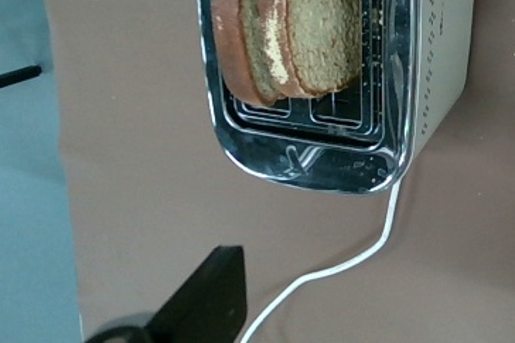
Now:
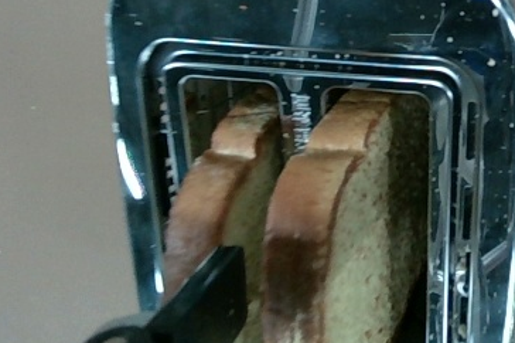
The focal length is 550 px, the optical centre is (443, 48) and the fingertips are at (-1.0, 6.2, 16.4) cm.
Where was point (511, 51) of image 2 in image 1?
out of view
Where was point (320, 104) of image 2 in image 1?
out of view
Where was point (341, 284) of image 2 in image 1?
[303, 1]
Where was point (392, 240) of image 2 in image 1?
[345, 12]
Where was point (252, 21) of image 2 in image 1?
out of view
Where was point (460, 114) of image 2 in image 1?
out of view
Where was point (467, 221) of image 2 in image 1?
out of view
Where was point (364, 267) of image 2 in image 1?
[321, 8]
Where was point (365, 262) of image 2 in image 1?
[322, 7]
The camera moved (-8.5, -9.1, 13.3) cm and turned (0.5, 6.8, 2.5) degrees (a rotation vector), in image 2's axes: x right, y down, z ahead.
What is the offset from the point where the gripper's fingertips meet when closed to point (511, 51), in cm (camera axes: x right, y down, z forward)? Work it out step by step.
In image 1: out of view, so can't triangulate
Depth by eye ≈ 17.1 cm
Right of the camera = (x − centre x) × depth / focal length = (511 − 443) × 17.1 / 550 = 2.1 cm
Down from the camera = (y − centre y) × depth / focal length = (51 − 48) × 17.1 / 550 = 0.1 cm
From the fingertips = (right, down, depth) − fingertips = (2.1, 0.1, 17.1) − (-1.0, 6.2, 16.4) = (3.1, -6.1, 0.7) cm
Between the fingers? no
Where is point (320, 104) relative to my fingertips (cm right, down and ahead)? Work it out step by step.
In image 1: out of view, so can't triangulate
Depth by eye ≈ 18.4 cm
Right of the camera = (x − centre x) × depth / focal length = (320 − 443) × 18.4 / 550 = -4.1 cm
Down from the camera = (y − centre y) × depth / focal length = (104 − 48) × 18.4 / 550 = 1.9 cm
From the fingertips = (right, down, depth) − fingertips = (-4.1, 1.9, 18.4) − (-1.0, 6.2, 16.4) = (-3.1, -4.3, 2.0) cm
Between the fingers? no
